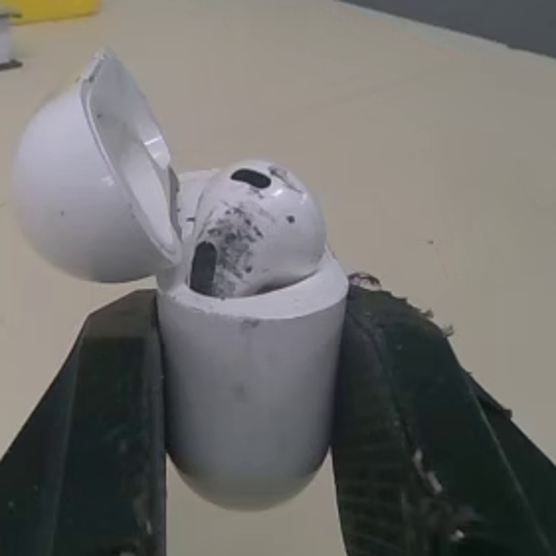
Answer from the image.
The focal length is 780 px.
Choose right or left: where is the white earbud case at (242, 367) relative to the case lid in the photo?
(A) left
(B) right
(B) right

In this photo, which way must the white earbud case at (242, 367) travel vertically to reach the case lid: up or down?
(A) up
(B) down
(A) up

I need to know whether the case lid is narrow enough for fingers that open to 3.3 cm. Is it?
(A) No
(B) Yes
(B) Yes

